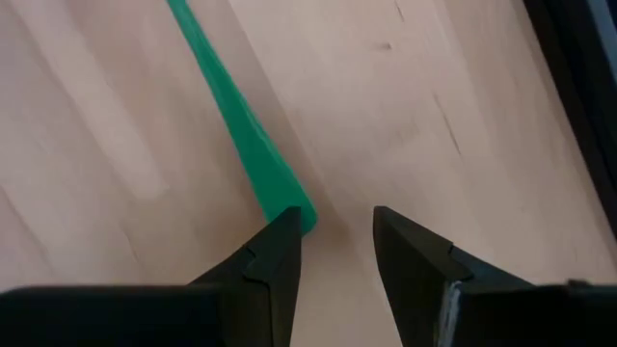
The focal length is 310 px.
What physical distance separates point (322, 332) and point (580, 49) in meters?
0.14

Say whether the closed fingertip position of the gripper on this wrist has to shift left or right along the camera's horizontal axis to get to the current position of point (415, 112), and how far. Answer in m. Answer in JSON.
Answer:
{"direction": "right", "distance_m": 0.030}

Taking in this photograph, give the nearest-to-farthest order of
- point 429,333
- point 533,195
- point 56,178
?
point 429,333 → point 56,178 → point 533,195

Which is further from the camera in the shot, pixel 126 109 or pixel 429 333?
pixel 126 109

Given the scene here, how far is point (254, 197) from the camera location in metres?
0.11

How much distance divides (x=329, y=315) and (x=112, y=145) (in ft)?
0.32

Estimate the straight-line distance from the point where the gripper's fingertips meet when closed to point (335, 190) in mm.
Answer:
13

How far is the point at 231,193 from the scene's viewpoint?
4.33 inches

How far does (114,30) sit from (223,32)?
0.04 m

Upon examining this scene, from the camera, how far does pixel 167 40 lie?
0.339 feet

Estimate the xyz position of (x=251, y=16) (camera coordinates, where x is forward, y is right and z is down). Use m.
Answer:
(0.106, -0.019, -0.053)

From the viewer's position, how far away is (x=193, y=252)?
0.11m

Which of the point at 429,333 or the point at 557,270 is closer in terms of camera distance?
the point at 429,333

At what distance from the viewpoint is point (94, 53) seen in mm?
101

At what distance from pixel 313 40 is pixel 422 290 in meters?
0.09

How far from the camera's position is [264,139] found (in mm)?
108

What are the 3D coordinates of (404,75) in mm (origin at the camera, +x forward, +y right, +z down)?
(115, 36, -35)

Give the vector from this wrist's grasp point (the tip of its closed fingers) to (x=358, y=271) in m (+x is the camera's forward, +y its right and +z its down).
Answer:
(0.009, 0.009, 0.019)

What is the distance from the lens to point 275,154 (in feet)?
0.36

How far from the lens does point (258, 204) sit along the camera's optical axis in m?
0.11

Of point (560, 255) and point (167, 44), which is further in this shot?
point (560, 255)

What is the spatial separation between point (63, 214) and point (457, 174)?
141 mm

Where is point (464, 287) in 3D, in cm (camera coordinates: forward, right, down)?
(5.8, 2.9, 2.1)

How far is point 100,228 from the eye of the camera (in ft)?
0.34

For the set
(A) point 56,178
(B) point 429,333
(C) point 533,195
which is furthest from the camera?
(C) point 533,195

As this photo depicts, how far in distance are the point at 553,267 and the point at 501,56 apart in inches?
3.53

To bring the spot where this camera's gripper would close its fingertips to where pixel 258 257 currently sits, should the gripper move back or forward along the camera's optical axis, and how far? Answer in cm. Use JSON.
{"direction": "back", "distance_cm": 4.0}
